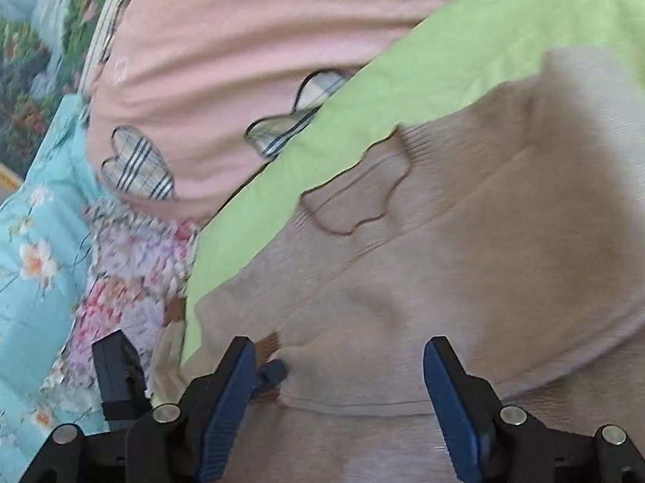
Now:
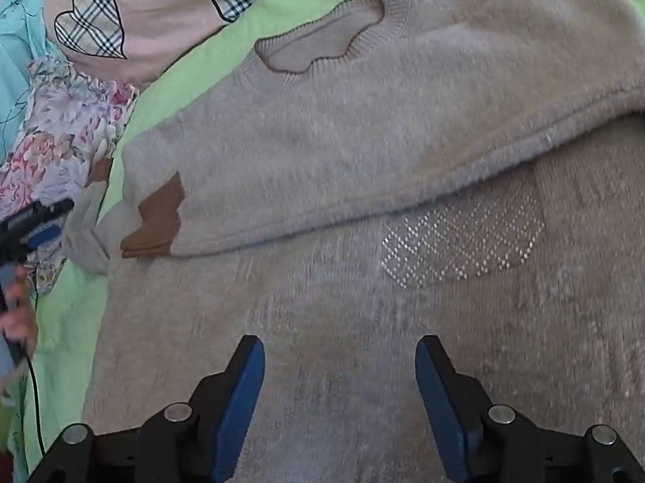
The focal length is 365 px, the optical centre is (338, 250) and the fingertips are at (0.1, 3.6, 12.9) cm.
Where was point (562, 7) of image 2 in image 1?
[589, 144]
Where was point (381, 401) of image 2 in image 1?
out of view
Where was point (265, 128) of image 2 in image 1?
[326, 294]
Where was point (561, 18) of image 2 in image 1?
[589, 160]
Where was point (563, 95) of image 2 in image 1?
[605, 297]
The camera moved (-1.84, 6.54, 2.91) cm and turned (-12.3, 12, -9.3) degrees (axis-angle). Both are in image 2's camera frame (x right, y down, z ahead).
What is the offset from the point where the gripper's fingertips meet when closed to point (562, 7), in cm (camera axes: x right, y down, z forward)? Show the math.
Match in image 1: (589, 144)
Lens distortion: too large to triangulate
Estimated depth ≈ 14.8 cm
Right of the camera ≈ 13.2 cm
Down from the camera ≈ -14.3 cm
Offset = (right, down, depth) − fingertips = (13.2, -14.3, 14.8) − (0.1, 3.6, 12.9) = (13.1, -17.9, 1.9) cm
Would the fingertips close on that exact spot? no
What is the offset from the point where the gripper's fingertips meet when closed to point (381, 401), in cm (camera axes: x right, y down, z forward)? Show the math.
Match in image 1: out of view, so can't triangulate
Estimated depth ≈ 13.6 cm
Right of the camera ≈ 1.7 cm
Down from the camera ≈ 6.1 cm
Offset = (right, down, depth) − fingertips = (1.7, 6.1, 13.6) − (0.1, 3.6, 12.9) = (1.6, 2.5, 0.7) cm
Would the fingertips close on that exact spot? no
